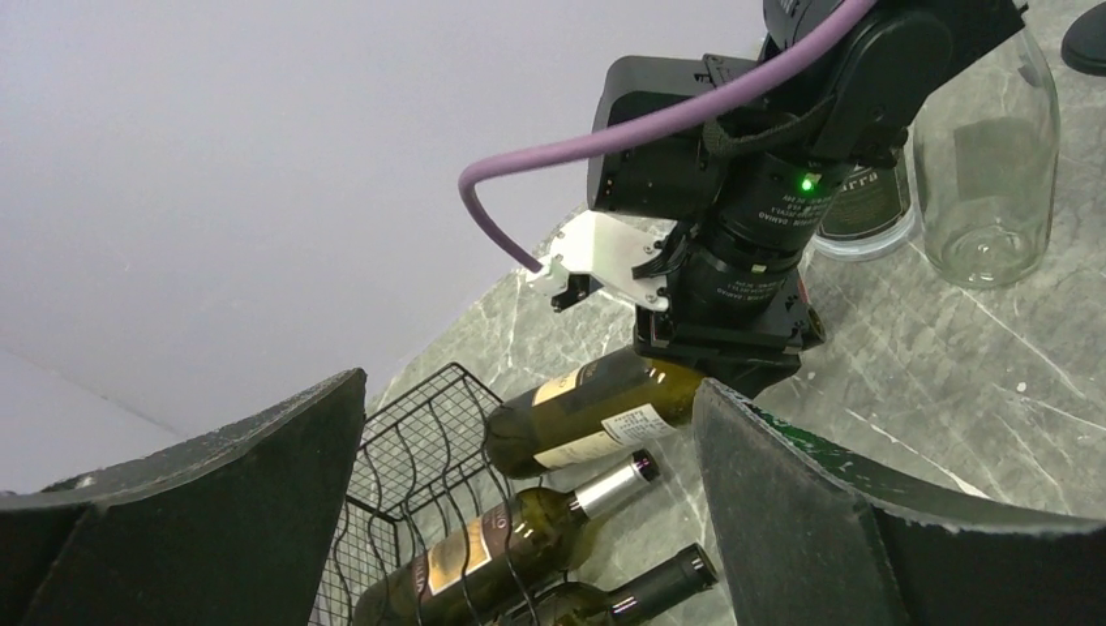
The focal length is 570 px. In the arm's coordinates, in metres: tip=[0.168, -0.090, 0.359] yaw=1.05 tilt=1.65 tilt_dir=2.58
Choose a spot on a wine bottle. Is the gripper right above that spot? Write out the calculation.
Wine bottle: pixel (655, 586)
Spot straight below the gripper: below the image
Error right in the image ≈ -0.072 m
Error up in the image ≈ 0.047 m
Image right, in the arm's axes = (cos(yaw), sin(yaw)) = (cos(1.05), sin(1.05)) = (0.498, 0.867)
Image up, in the arm's axes = (-sin(yaw), cos(yaw)) = (-0.867, 0.498)
Move = error right × image right + error up × image up = -0.072 × (0.498, 0.867) + 0.047 × (-0.867, 0.498) = (-0.077, -0.039) m
Target = tip + move = (0.168, -0.090) + (-0.077, -0.039) = (0.091, -0.129) m
Distance to move = √((-0.077)² + (-0.039)²) = 0.086 m
Lined up (within 0.02 m)? 0.086 ≥ 0.02, so no
